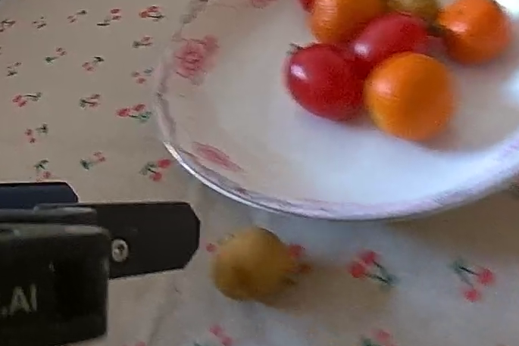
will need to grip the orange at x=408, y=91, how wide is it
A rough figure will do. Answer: 3 cm
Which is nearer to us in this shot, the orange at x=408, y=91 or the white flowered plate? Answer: The orange
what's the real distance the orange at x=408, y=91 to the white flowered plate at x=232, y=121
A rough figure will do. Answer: 8 cm
